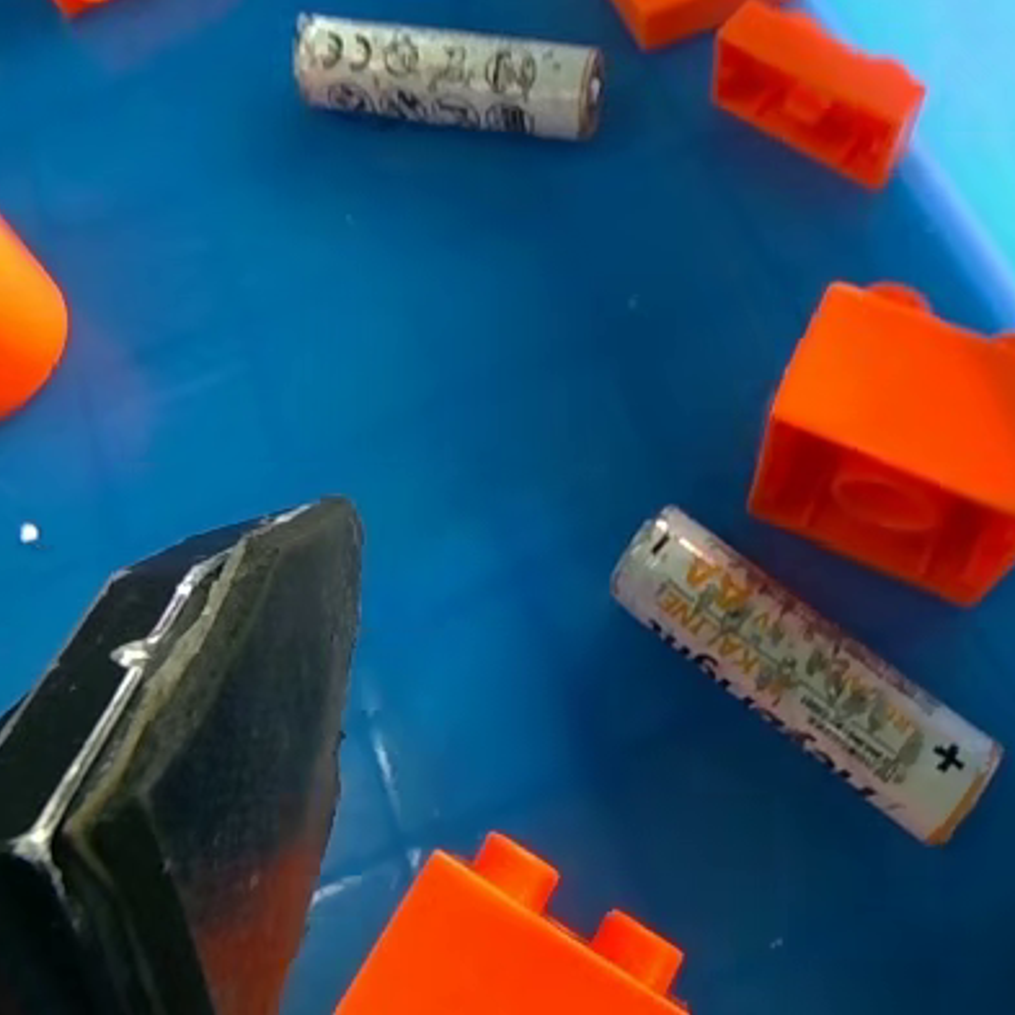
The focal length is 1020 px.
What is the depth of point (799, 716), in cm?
11.4
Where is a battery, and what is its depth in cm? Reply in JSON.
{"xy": [871, 724], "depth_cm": 11.0}
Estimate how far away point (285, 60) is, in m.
0.171
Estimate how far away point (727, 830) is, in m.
0.117
